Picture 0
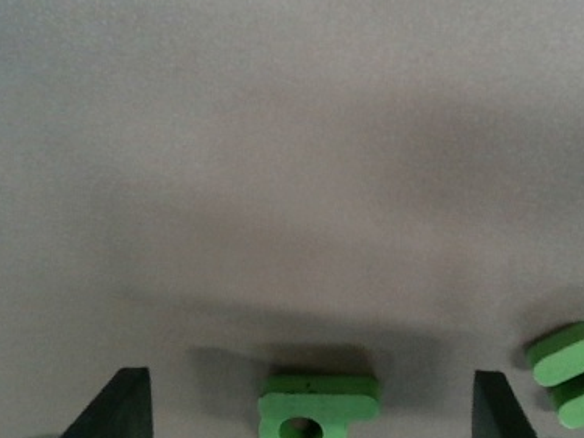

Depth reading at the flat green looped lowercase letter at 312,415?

16.3 cm

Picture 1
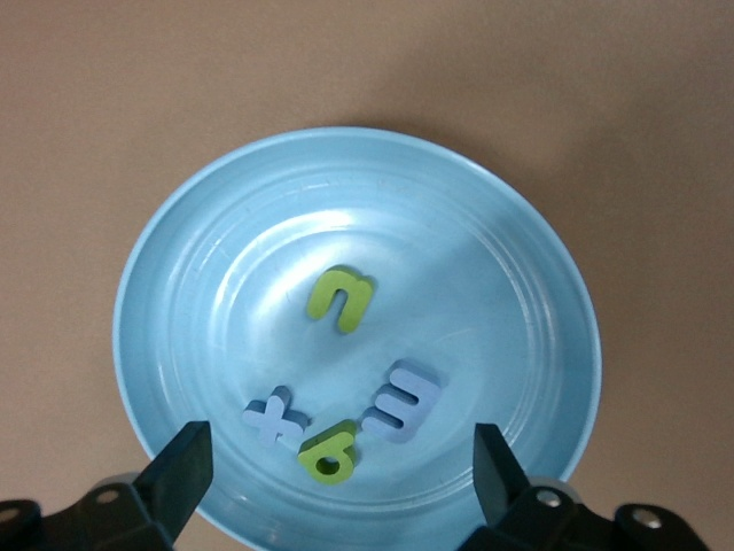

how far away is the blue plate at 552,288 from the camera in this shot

16.9 cm

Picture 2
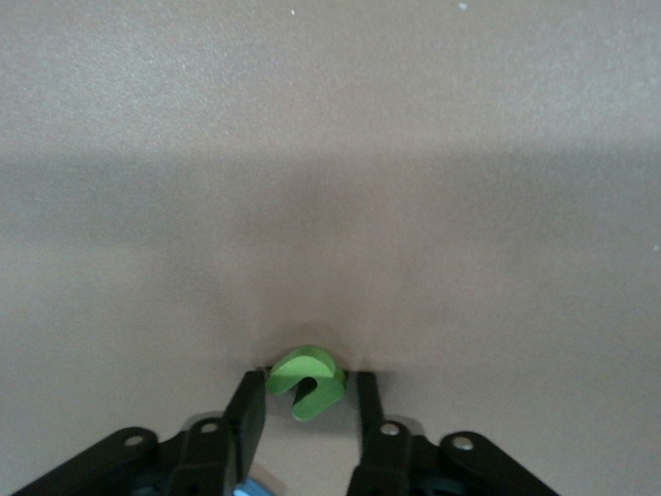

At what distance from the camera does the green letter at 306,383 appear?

15.4 cm

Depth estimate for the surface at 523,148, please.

12.8 cm

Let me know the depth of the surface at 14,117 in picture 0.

15.7 cm

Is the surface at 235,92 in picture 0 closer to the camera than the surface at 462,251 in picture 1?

Yes

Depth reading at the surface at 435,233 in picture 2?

13.7 cm

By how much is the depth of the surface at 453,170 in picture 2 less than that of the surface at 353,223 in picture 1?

5.3 cm

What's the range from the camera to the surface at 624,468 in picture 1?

20.6 cm

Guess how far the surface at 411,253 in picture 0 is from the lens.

15.3 cm

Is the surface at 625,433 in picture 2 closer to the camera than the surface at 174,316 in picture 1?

Yes

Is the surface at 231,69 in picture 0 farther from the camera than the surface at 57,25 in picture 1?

No

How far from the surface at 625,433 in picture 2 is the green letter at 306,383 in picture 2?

12.0 cm

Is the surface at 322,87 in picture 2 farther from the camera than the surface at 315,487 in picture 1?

No

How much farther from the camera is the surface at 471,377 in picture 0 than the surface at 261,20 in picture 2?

3.6 cm

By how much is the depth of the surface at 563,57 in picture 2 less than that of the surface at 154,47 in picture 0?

2.6 cm

